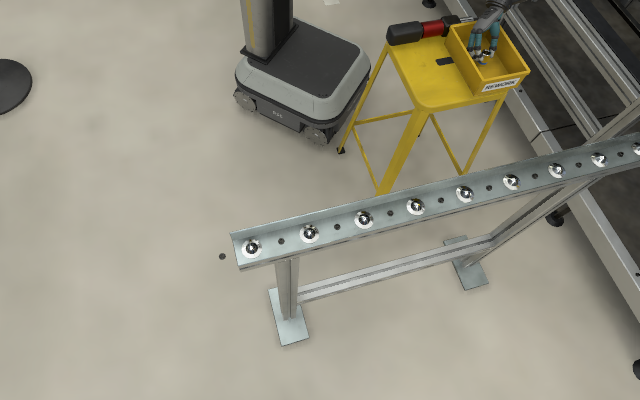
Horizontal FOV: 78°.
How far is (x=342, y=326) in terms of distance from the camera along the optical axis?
1383 mm

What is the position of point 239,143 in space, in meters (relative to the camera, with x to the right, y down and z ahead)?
(-0.341, -0.239, 1.679)

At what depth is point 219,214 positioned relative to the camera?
1534 millimetres

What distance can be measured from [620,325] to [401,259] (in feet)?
3.02

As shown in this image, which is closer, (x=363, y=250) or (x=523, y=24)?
(x=363, y=250)

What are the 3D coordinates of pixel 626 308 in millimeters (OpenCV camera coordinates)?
(1142, 404, 1478)

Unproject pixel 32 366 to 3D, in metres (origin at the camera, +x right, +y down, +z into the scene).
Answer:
(-0.919, 0.532, 1.268)

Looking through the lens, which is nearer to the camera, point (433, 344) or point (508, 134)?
point (433, 344)

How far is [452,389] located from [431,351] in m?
0.13

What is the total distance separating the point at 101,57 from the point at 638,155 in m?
2.03

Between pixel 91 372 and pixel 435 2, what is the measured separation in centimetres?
228.1

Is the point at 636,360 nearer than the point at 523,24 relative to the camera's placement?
Yes

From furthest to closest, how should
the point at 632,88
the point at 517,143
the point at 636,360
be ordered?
the point at 517,143 > the point at 636,360 > the point at 632,88

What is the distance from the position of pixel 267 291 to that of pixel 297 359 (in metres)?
0.25

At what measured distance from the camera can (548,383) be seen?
1.35 m

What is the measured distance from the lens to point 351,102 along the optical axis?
5.346 feet

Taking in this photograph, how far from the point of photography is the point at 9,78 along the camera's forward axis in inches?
67.35

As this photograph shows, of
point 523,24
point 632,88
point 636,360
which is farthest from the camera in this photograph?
point 523,24

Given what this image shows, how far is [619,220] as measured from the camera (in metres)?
1.41

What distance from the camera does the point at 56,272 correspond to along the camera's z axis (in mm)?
1399

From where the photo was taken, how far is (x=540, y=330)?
4.665ft

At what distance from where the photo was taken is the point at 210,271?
1.44m

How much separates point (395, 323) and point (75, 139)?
1467 mm
